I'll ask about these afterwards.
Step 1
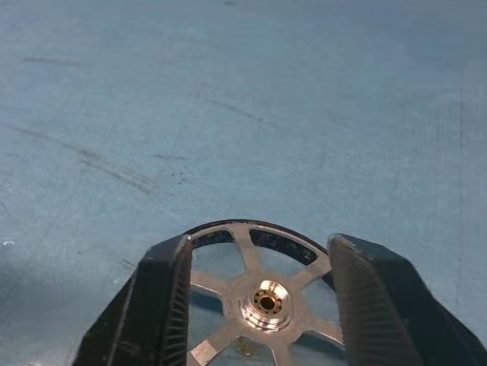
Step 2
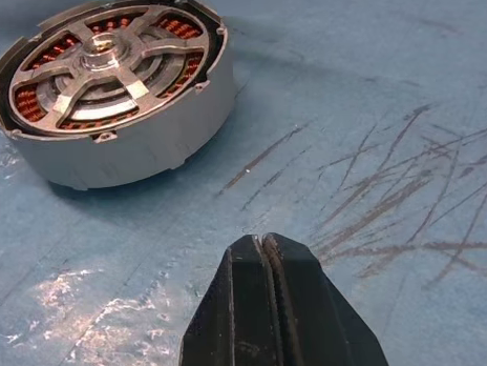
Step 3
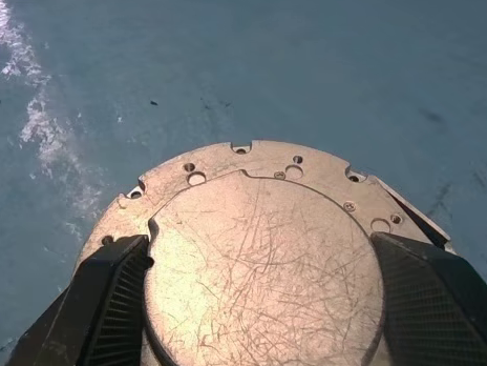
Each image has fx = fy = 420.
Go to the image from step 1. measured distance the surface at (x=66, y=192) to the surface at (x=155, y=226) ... 5 cm
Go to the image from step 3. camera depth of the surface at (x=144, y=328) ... 9 cm
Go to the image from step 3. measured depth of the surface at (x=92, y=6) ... 30 cm
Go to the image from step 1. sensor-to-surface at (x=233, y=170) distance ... 22 cm
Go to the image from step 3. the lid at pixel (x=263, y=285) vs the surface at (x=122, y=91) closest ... the lid at pixel (x=263, y=285)
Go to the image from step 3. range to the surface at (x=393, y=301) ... 9 cm
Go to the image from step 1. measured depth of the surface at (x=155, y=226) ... 20 cm
